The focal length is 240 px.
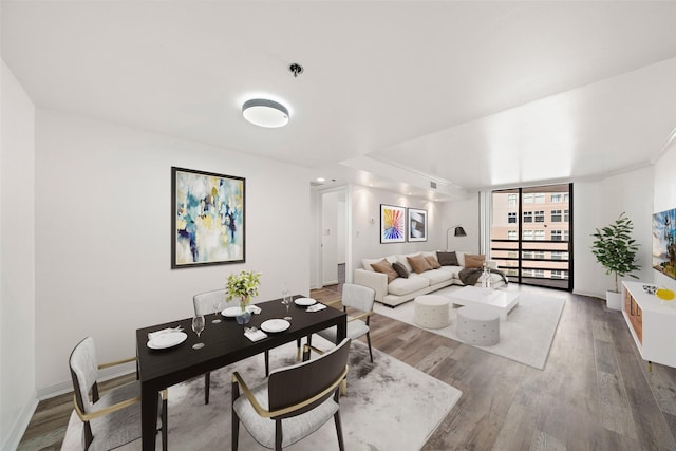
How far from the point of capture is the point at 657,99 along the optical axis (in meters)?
2.19

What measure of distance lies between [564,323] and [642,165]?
3.27m

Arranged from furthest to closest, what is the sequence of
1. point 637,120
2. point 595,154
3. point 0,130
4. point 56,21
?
point 595,154, point 637,120, point 0,130, point 56,21

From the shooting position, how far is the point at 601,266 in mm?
5172

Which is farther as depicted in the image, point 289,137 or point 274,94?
point 289,137

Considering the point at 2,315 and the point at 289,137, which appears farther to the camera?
the point at 289,137

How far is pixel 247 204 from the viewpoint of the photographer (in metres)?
3.29

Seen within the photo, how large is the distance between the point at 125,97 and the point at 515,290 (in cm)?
726

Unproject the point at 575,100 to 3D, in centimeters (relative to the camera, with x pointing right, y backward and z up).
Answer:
(217, -223, 114)

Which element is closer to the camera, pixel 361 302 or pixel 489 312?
pixel 361 302

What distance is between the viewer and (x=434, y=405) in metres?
2.00

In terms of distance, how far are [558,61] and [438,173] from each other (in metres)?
4.05

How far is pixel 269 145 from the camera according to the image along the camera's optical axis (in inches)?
119

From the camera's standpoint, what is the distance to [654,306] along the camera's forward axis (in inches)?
102

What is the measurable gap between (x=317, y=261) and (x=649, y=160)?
20.4ft

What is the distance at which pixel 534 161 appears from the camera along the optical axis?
4133 millimetres

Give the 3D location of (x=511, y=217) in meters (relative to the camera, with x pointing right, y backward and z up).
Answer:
(4.78, -6.72, 0.23)

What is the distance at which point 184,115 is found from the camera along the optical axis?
225 cm

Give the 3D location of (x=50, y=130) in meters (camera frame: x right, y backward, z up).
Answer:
(-2.48, -2.11, 0.82)

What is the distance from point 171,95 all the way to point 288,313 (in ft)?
6.64

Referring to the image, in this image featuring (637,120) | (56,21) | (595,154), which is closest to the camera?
(56,21)

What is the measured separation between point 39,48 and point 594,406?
461 centimetres

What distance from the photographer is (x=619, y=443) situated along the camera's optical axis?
1655 mm
